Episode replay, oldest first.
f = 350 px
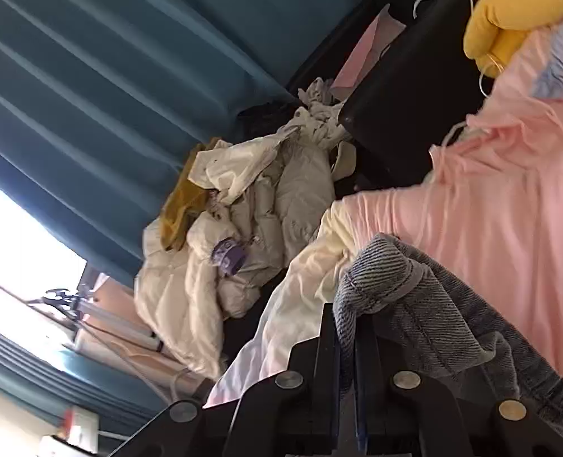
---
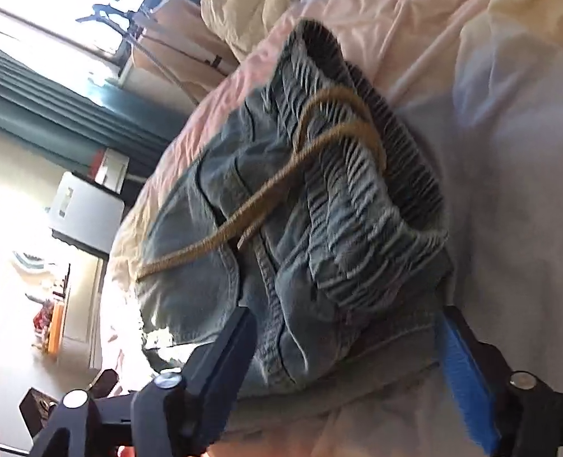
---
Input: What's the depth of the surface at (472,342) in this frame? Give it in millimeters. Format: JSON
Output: {"value_mm": 82}
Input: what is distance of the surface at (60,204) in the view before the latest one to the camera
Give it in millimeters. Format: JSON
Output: {"value_mm": 1225}
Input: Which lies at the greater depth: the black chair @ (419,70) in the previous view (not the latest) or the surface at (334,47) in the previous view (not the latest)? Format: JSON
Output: {"value": "surface at (334,47) in the previous view (not the latest)"}
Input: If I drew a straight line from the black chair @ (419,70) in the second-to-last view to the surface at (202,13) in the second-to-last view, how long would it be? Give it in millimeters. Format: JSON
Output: {"value_mm": 882}
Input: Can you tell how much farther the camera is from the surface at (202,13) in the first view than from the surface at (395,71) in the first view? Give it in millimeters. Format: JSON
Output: {"value_mm": 430}
